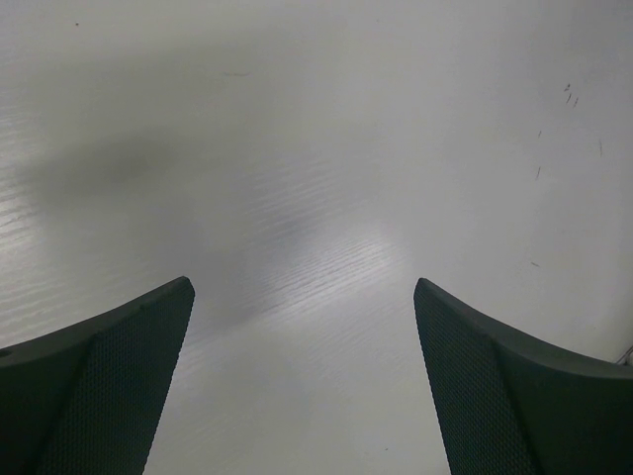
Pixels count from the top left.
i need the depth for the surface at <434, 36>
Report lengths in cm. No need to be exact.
28 centimetres.
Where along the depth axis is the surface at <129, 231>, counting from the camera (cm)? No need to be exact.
20 centimetres.
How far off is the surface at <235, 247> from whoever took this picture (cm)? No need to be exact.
23 centimetres.
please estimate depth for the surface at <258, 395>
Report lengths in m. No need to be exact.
0.26 metres.
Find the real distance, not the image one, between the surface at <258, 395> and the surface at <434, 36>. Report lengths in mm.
283 millimetres.
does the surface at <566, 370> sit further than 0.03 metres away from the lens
Yes.
